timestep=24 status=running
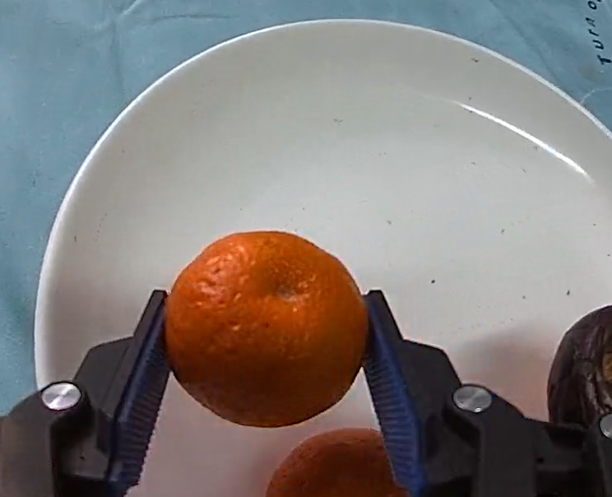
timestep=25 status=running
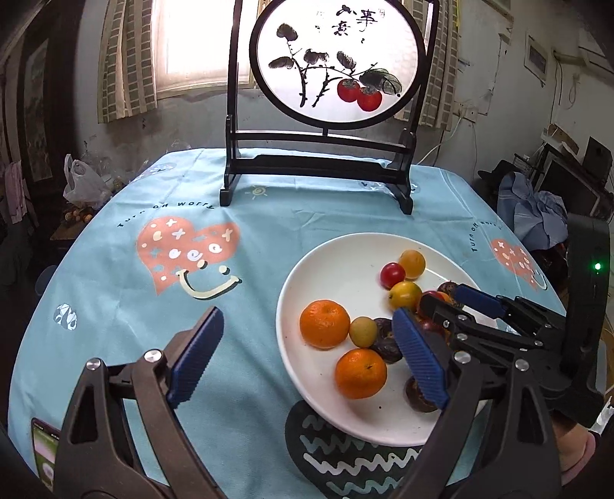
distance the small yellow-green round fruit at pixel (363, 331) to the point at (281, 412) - 10.1 centimetres.
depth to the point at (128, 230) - 28.7 centimetres.
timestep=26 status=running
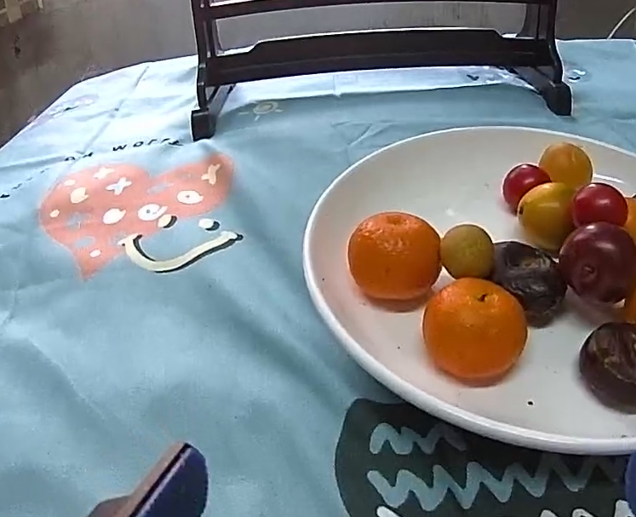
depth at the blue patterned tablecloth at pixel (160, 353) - 25.4 centimetres.
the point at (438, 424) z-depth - 20.5 centimetres.
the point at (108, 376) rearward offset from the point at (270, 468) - 4.5 centimetres.
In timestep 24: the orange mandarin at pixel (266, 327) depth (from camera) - 9.7 centimetres.
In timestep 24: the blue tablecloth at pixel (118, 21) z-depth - 21.2 centimetres.
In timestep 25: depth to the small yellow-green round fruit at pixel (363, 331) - 18.6 centimetres.
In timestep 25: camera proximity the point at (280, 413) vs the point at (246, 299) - The point at (280, 413).
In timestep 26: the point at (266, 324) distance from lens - 26.0 centimetres.
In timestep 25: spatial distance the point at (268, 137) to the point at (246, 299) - 29.1 centimetres.
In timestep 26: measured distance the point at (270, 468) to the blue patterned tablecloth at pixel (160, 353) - 9.0 centimetres.
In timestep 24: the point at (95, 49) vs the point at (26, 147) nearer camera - The point at (26, 147).
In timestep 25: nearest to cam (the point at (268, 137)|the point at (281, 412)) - The point at (281, 412).
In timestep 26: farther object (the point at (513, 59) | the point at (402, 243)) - The point at (513, 59).
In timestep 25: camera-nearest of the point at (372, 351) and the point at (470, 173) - The point at (372, 351).
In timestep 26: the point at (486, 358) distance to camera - 19.8 centimetres.
